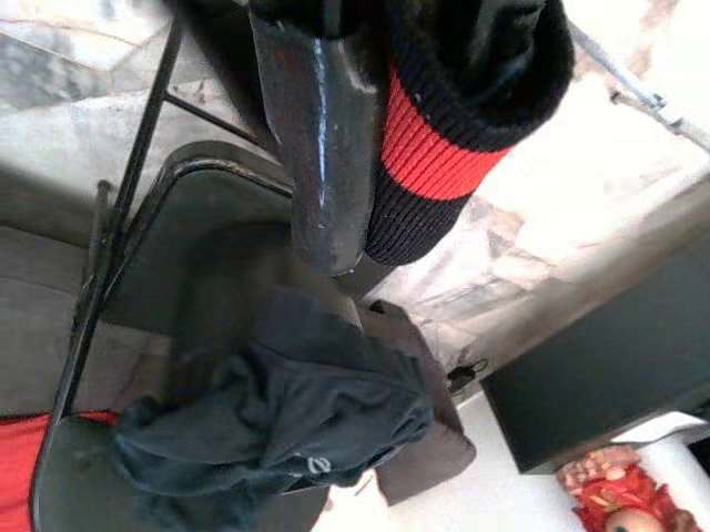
Operator: distance from camera to point [71, 323], in millimeters? Just the number.
Robot: 648
Operator: Which sits closer to the camera, point [253, 228] or point [31, 101], in this frame?
Robot: point [253, 228]
Operator: What's the depth to point [327, 310], in millimeters? Just the number.
Robot: 409
Operator: Quick one: depth of point [85, 95], in millimeters? Just the number.
Robot: 782
Operator: From the camera's viewpoint, is point [33, 152] closer in than point [208, 391]?
Robot: No.
Operator: I want to know how far point [31, 101] is from point [33, 152]. (Unit: millimeters) Just the number.
Robot: 106
